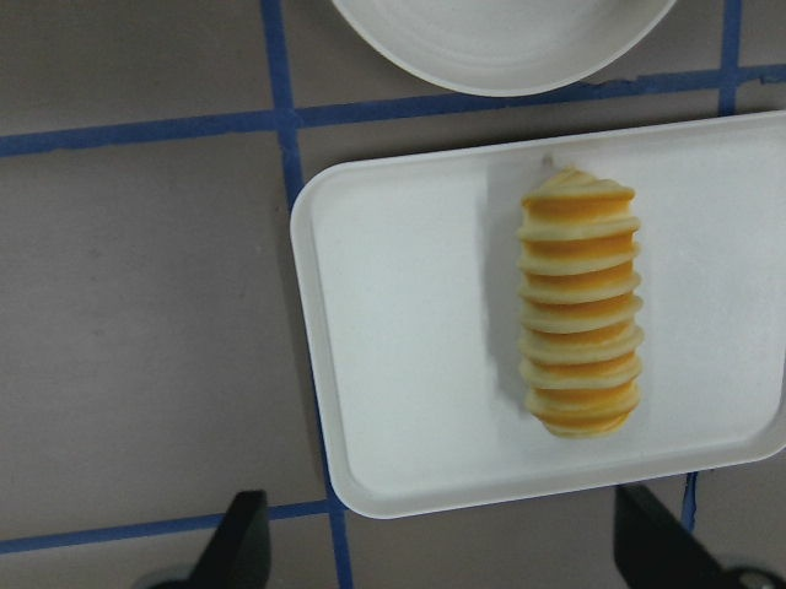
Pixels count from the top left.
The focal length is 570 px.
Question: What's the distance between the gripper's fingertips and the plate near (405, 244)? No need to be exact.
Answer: 18 centimeters.

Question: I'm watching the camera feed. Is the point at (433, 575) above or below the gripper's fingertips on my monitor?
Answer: The point at (433, 575) appears below the gripper's fingertips in the picture.

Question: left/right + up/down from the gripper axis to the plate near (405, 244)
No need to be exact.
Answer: 1 centimeter to the left; 7 centimeters up.

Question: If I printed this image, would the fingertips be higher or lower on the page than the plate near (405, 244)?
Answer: The fingertips are lower in the image.

